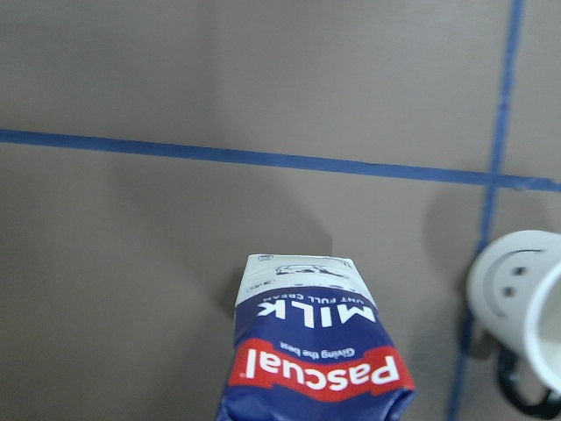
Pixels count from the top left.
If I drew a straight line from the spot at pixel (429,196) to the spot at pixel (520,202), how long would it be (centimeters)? 7.3
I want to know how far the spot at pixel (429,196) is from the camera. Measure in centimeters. 31.7
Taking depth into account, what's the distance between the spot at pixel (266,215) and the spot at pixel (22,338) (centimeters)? 21.5
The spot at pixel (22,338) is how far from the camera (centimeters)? 31.8
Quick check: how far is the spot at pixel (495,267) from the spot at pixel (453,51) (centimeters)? 16.3
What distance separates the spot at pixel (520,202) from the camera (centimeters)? 32.0
